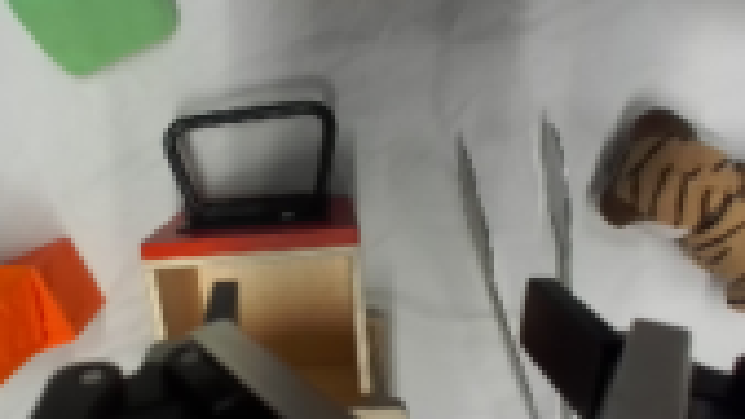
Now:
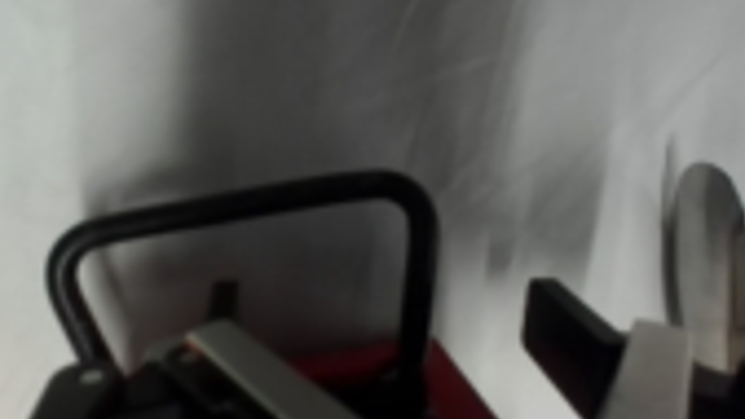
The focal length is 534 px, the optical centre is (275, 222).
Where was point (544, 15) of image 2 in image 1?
[382, 72]
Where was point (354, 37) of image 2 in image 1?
[289, 86]
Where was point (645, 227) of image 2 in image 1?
[448, 177]
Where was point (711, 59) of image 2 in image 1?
[473, 90]
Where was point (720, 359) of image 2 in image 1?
[483, 244]
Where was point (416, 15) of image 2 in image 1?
[318, 75]
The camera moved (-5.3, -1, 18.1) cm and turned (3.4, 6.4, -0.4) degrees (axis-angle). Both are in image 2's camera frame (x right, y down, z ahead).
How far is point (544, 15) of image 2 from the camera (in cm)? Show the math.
Match in image 1: (382, 72)
Lens distortion: small
With the camera's turn undone = (382, 72) rotated by (-3.4, -6.4, 0.4) degrees = (321, 108)
Disparity in x = 321 − 544 = -223 px
Pixels from centre = 321 − 275 = 46 px
Depth = (focal length × move right − pixels from centre × move ahead) / disparity = (534 × (-5.3) − 46 × 18.1) / (-223) = (-2830.2 − 832.6) / (-223) = -3662.8 / (-223) = 16.4 cm
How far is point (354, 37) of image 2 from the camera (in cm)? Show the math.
Match in image 1: (289, 86)
Lens distortion: small
With the camera's turn undone = (289, 86) rotated by (-3.4, -6.4, 0.4) degrees = (230, 119)
Disparity in x = 230 − 354 = -124 px
Pixels from centre = 230 − 275 = -45 px
Depth = (focal length × move right − pixels from centre × move ahead) / disparity = (534 × (-5.3) − (-45) × 18.1) / (-124) = (-2830.2 − (-814.5)) / (-124) = -2015.7 / (-124) = 16.3 cm
